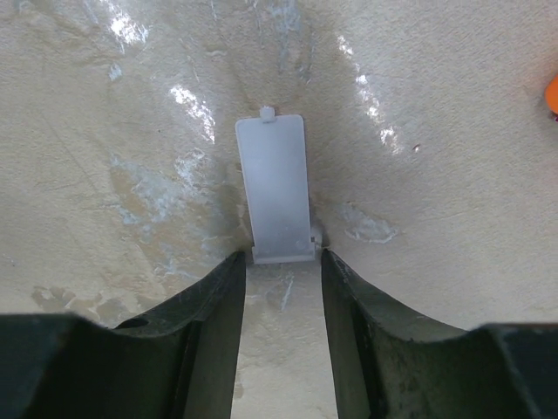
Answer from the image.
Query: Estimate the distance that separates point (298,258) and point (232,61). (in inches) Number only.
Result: 3.3
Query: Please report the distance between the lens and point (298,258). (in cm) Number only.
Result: 15.1
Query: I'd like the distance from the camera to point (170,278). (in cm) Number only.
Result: 15.7
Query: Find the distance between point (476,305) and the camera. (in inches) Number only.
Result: 6.6
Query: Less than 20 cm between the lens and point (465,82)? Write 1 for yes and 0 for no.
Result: 1
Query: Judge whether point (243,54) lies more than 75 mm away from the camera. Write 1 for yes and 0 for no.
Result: 1
